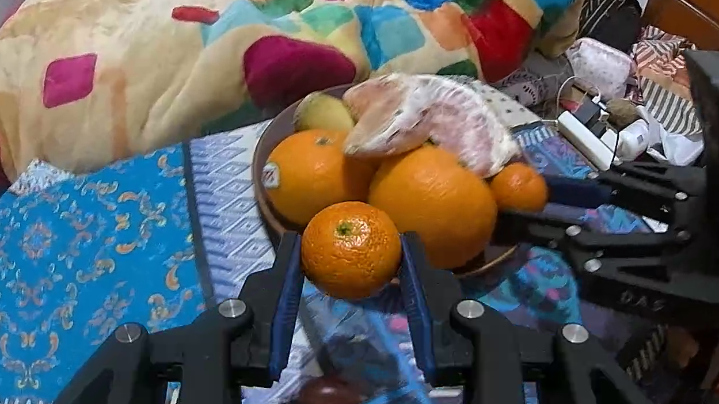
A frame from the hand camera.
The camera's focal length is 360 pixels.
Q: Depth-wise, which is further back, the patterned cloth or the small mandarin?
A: The patterned cloth.
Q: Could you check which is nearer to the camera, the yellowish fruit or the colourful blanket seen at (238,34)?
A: The yellowish fruit.
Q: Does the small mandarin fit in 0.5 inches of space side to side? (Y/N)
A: N.
